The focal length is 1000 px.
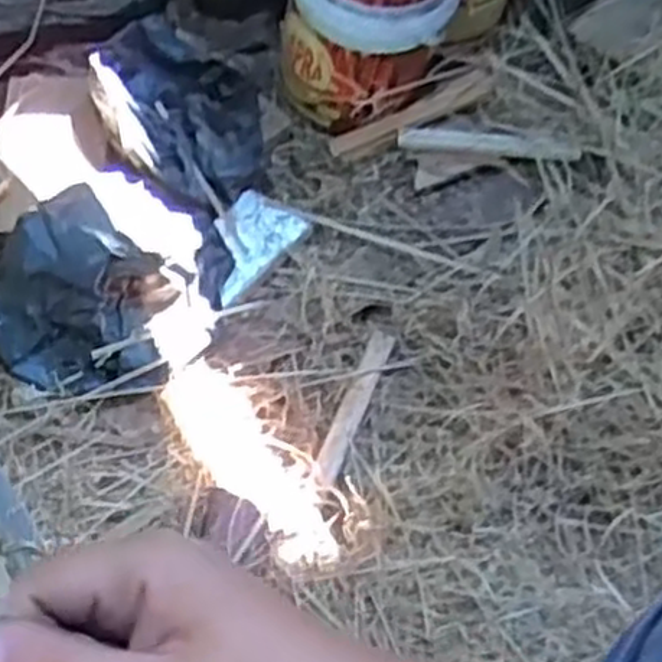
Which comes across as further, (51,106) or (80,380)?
(51,106)

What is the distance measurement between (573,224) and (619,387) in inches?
7.12

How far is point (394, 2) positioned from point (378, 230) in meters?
0.233

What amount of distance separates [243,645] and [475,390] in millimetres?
735

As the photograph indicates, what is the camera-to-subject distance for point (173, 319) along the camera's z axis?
100.6cm

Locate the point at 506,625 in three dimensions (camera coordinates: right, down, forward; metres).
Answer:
(0.157, 0.267, 0.917)

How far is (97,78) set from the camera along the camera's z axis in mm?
1066

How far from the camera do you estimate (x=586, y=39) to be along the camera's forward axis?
1232 mm

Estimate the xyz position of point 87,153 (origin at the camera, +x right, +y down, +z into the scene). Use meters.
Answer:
(-0.278, -0.201, 1.128)

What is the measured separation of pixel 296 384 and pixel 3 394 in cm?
30.3

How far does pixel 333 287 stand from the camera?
1080 mm

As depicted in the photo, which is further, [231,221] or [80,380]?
[231,221]

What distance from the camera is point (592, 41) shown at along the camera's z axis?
122.8cm

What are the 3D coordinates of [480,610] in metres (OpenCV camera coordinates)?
(0.133, 0.254, 0.914)

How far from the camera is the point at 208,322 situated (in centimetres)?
102.5

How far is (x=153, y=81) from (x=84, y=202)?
9.11 inches

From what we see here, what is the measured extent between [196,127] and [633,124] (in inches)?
18.64

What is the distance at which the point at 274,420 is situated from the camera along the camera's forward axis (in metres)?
1.021

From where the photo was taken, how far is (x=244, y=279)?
1067mm

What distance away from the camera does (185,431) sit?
3.234 ft
